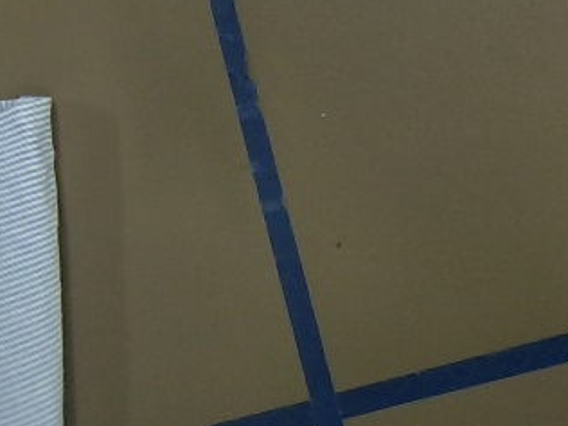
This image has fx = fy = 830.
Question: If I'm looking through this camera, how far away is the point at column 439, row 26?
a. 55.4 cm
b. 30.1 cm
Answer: b

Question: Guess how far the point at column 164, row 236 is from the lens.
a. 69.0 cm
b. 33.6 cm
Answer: b

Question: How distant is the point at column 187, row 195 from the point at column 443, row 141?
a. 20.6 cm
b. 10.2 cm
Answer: b

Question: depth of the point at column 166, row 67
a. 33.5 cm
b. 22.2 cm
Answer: a

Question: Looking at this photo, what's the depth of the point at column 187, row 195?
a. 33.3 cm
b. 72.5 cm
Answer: a

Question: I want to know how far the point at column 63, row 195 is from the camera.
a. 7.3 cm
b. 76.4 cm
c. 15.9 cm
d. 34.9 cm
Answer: d

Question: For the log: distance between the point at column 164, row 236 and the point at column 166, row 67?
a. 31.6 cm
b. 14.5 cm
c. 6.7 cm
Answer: c

